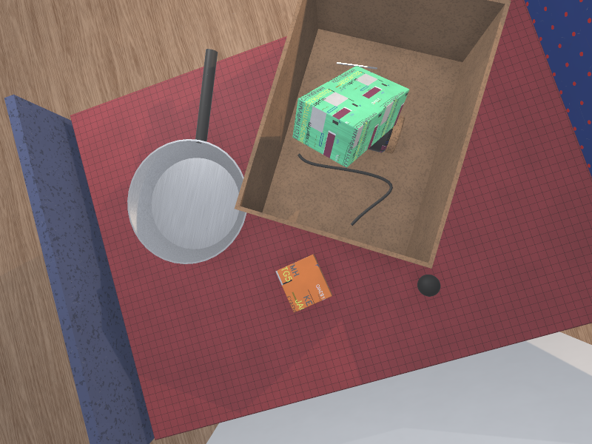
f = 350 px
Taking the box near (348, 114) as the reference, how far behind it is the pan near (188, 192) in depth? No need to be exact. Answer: The pan near (188, 192) is farther by 9 in.
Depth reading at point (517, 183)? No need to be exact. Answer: 26 in, roughly.
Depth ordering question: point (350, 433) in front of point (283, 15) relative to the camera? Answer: Yes
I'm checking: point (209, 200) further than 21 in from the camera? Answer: Yes
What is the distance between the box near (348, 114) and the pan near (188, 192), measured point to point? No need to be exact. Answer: roughly 15 in
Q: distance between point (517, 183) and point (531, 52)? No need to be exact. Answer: That's roughly 10 in.
